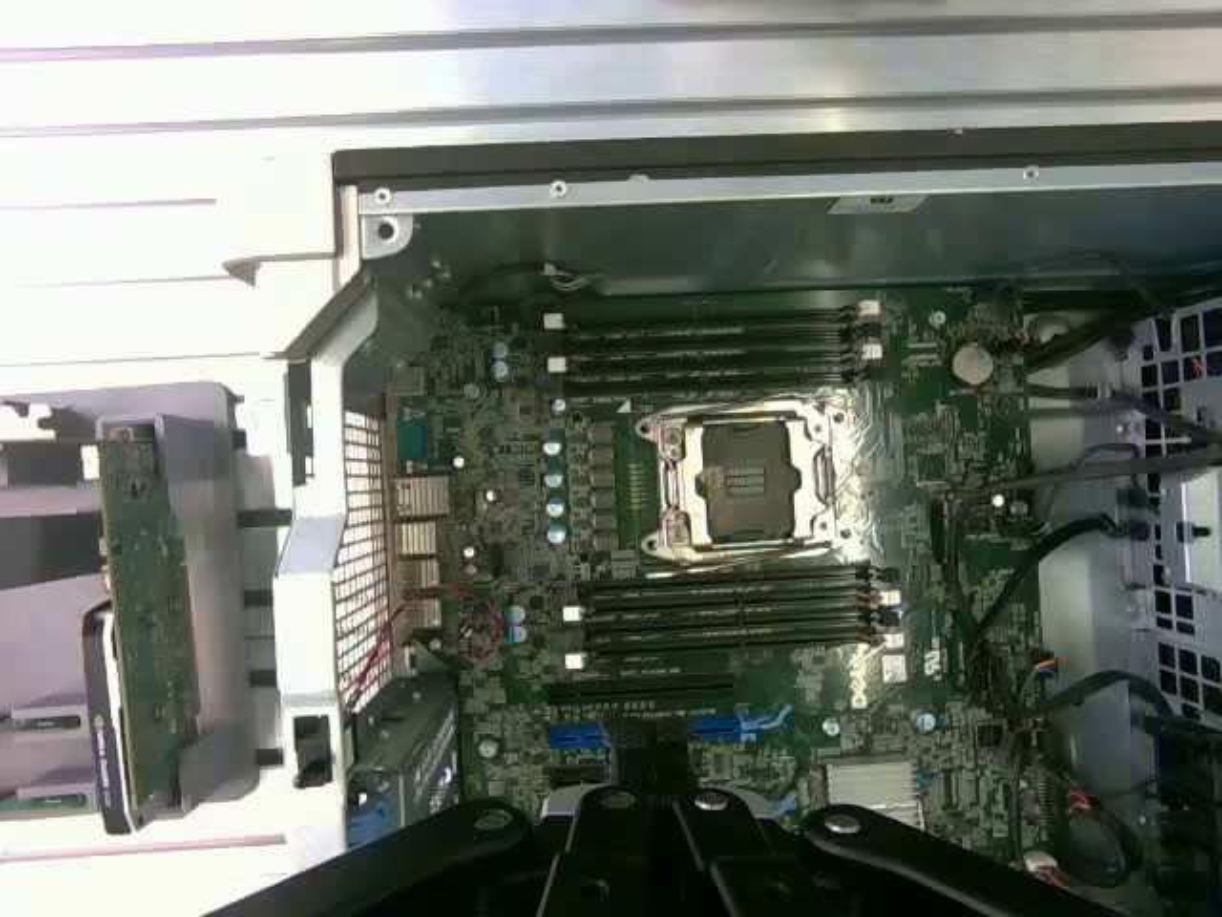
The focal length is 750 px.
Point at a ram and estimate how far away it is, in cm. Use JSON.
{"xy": [144, 572], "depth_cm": 31.4}
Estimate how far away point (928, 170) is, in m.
0.217
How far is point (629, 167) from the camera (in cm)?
21.5
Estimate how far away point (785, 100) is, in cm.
38.4
